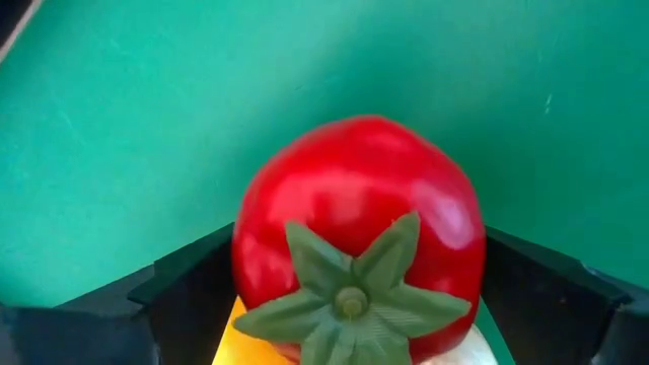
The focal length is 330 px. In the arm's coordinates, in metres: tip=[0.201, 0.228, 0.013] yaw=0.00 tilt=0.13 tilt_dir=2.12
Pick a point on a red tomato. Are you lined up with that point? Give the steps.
Red tomato: at (354, 233)
Going straight down, the gripper lands at: (357, 243)
Offset right in the image: about -0.002 m
Offset up in the image: about 0.019 m
Image right, in the arm's axes = (cos(yaw), sin(yaw)) = (cos(0.00), sin(0.00)) = (1.000, 0.000)
Image up, in the arm's axes = (-sin(yaw), cos(yaw)) = (0.000, 1.000)
Move = offset right * image right + offset up * image up = -0.002 * (1.000, 0.000) + 0.019 * (0.000, 1.000) = (-0.002, 0.019) m
Target = tip + move = (0.201, 0.228) + (-0.002, 0.019) = (0.199, 0.247) m
Length of the move = sqrt((-0.002)^2 + 0.019^2) = 0.019 m
Lined up (within 0.02 m)? 0.019 < 0.02, so yes
